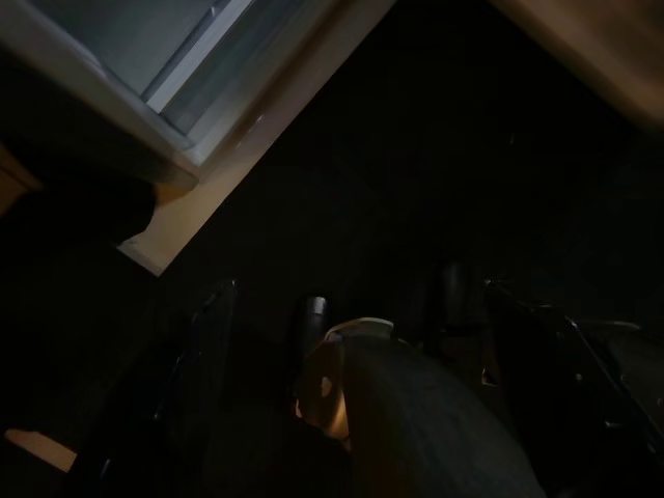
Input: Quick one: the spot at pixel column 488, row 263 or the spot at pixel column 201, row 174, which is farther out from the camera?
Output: The spot at pixel column 488, row 263.
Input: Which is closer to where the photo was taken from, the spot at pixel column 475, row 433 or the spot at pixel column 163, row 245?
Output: The spot at pixel column 475, row 433.
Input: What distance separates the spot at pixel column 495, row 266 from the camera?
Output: About 71.8 centimetres.
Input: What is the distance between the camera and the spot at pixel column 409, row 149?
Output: About 66.8 centimetres.
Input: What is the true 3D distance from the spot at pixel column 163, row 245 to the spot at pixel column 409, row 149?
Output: About 39.6 centimetres.
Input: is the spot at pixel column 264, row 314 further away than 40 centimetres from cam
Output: Yes.
